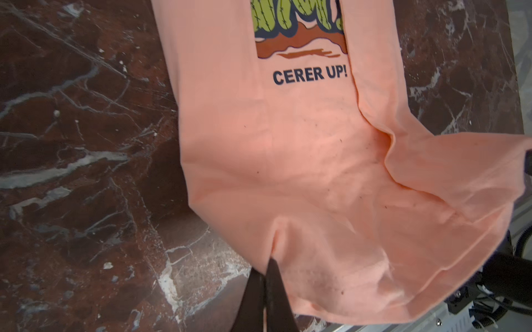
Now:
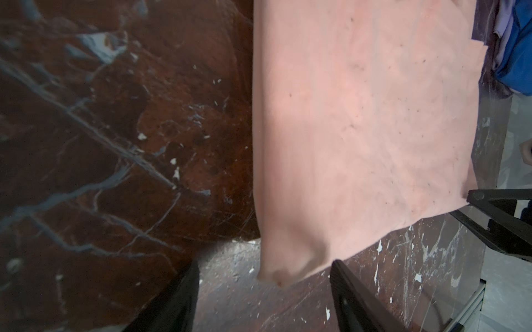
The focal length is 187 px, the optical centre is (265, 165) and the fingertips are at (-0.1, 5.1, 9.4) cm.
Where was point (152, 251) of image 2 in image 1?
[121, 112]
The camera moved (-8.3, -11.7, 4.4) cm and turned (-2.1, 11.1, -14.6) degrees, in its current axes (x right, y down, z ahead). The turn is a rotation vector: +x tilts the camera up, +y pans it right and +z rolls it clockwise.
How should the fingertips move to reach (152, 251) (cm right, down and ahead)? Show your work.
Match in image 1: (121, 112)
Lens distortion: small
Corrected for the turn = (121, 112) rotated by (2.1, -11.1, 14.6) degrees = (74, 46)
Shift in y = 46 - 251 = -205 px
Pixels from centre = 46 - 165 = -119 px
Depth = (focal length * move down - pixels from centre * move ahead) / shift = (187 * (-11.7) - (-119) * 4.4) / (-205) = (-2187.9 - (-523.6)) / (-205) = -1664.3 / (-205) = 8.1 cm
Right of the camera ≈ -4.9 cm
Down from the camera ≈ 3.5 cm
Offset = (right, down, depth) - fingertips = (-4.9, 3.5, 8.1) - (-0.1, 5.1, 9.4) = (-4.8, -1.6, -1.3) cm
Between the fingers? no
